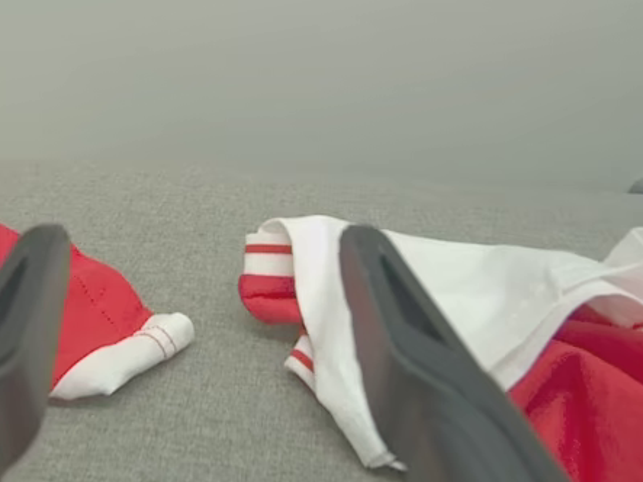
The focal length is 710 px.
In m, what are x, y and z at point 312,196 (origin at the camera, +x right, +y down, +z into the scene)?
(-0.006, -0.025, 0.404)

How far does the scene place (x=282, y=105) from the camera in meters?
0.703

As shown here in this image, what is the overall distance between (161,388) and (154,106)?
0.509 m

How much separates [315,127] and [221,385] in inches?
19.03

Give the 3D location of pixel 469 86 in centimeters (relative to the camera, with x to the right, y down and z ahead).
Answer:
(13.7, -14.5, 68.1)

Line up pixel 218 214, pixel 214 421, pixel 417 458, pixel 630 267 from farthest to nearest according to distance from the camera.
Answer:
pixel 218 214 → pixel 214 421 → pixel 630 267 → pixel 417 458

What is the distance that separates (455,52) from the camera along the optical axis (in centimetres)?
66.5

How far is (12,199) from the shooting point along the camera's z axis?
1.273ft

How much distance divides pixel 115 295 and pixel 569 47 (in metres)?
0.524

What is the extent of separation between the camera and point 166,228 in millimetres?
357

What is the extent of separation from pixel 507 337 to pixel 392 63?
491mm

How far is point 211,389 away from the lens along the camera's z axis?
25.8cm

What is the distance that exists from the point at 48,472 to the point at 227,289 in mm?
113

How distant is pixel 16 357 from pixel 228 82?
2.106 ft

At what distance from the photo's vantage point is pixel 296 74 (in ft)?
2.248

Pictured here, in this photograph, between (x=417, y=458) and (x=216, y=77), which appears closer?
(x=417, y=458)

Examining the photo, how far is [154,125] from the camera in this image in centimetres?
72.5

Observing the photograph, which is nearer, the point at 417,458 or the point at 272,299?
the point at 417,458

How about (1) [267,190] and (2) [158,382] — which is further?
(1) [267,190]

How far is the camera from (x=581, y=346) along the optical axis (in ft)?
0.748

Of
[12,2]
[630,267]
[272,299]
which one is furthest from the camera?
[12,2]

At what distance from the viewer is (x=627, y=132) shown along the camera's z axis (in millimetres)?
696

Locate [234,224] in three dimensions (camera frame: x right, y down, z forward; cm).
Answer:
(-4.6, -0.8, 36.7)
